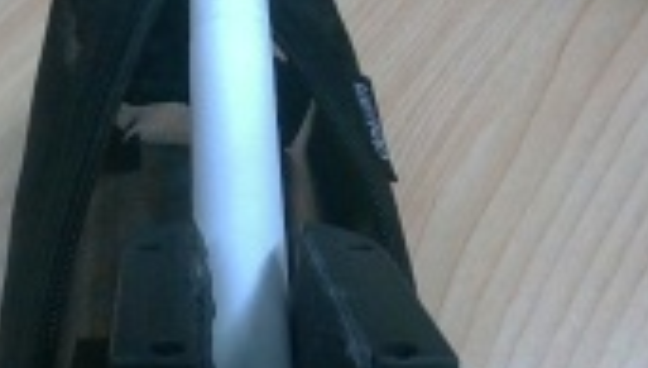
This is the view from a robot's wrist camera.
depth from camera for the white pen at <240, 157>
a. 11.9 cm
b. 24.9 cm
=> a
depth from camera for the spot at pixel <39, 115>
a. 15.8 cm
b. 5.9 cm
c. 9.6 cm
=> a
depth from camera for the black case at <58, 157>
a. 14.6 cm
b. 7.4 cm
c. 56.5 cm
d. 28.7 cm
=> a
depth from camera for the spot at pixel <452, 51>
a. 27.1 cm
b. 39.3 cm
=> a
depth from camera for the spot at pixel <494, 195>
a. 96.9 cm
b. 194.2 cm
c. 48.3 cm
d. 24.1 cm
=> d
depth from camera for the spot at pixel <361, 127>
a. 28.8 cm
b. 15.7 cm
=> b
